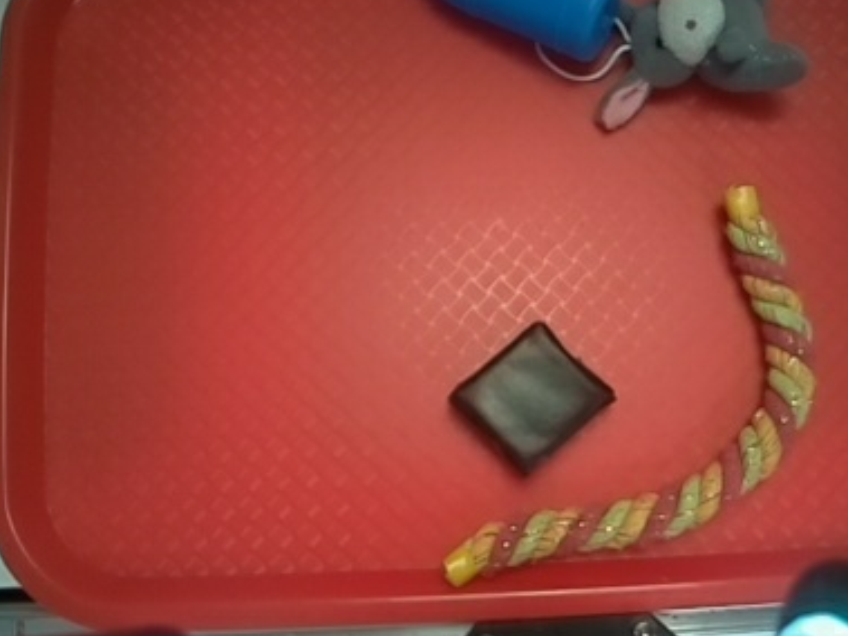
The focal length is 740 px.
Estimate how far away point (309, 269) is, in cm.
28.8
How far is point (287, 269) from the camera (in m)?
0.287
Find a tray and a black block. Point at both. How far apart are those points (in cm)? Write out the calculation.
Tray: pixel (280, 202), depth ≈ 28.9 cm
Black block: pixel (533, 397), depth ≈ 26.5 cm
Offset across the image ≈ 12.6 cm
Depth offset = 28.9 - 26.5 = 2.4 cm
Distance = √(offset across the image² + depth offset²) = √(12.6² + 2.4²) = 12.8 cm
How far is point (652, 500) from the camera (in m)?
0.270
